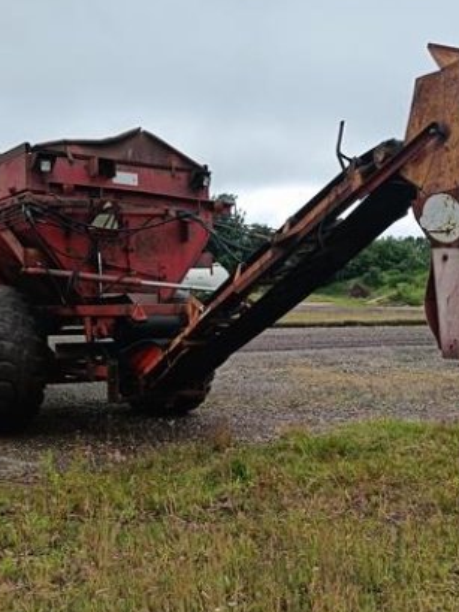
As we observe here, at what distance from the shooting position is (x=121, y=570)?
365 cm

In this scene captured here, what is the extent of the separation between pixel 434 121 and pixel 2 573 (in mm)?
3295

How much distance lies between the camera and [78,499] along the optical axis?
488 centimetres

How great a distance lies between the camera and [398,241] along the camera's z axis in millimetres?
56814

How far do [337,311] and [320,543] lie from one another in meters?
26.0

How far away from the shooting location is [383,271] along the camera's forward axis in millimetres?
50632

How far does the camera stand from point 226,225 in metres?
7.92

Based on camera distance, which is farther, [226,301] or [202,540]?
[226,301]

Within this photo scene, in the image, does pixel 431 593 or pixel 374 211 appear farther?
pixel 374 211

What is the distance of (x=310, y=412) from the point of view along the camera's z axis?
340 inches

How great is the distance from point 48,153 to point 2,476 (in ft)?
8.80

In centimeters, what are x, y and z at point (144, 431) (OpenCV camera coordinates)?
(-77, 113, 742)

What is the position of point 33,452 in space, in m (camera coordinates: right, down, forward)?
(-1.54, 1.15, 6.46)

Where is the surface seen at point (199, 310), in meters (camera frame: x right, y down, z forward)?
(-0.24, 0.04, 6.80)

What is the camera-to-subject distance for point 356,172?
538 cm

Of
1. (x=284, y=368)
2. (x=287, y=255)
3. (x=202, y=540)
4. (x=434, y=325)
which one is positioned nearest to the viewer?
(x=202, y=540)

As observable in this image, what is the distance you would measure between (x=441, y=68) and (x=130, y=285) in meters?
3.15

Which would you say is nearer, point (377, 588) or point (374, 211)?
point (377, 588)

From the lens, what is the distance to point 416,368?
42.0ft

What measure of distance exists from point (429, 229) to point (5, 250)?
157 inches

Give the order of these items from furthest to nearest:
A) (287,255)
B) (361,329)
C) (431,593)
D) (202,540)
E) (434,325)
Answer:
1. (361,329)
2. (287,255)
3. (434,325)
4. (202,540)
5. (431,593)

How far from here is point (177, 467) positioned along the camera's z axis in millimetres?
5894

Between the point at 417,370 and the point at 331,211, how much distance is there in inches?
293
